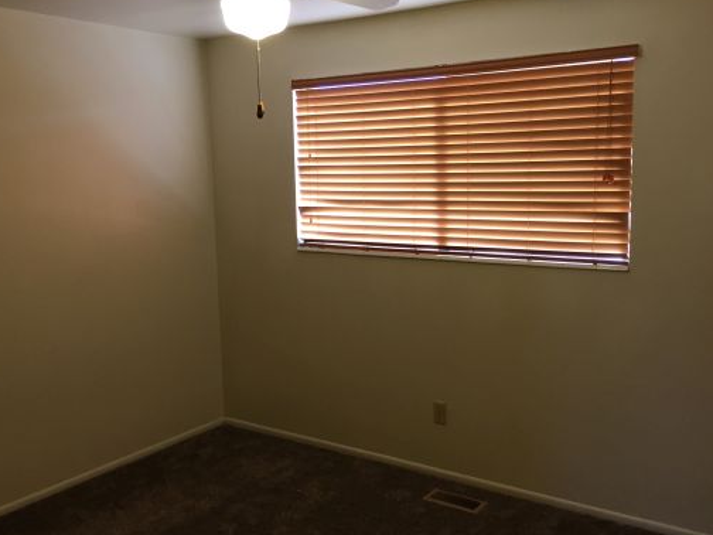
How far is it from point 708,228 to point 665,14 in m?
0.85

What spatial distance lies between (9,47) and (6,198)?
673 millimetres

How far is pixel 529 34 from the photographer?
10.1 ft

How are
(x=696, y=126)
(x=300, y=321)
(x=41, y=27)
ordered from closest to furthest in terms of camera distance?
(x=696, y=126) → (x=41, y=27) → (x=300, y=321)

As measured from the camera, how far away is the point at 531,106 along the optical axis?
10.3 ft

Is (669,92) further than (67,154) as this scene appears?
No

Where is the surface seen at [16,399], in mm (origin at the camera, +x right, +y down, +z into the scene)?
(-1589, 618, 3357)

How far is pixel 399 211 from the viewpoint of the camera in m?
3.62

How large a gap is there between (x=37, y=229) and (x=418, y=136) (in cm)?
186

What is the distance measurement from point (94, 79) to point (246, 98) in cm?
82

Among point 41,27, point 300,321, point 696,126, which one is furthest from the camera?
point 300,321

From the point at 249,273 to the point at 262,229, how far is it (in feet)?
0.92

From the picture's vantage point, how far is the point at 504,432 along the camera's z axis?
339cm

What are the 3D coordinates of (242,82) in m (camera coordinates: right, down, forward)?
(-0.64, -1.03, 4.02)

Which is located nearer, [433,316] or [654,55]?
[654,55]

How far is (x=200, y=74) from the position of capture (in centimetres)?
413

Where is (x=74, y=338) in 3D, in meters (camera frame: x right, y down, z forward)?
(-1.41, 0.36, 3.59)

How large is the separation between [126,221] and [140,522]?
5.01ft

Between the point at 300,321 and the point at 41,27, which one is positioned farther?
the point at 300,321

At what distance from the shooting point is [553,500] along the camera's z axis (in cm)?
328

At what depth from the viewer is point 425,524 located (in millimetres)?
3148

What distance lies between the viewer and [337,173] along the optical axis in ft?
12.5

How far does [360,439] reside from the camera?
3.89 m
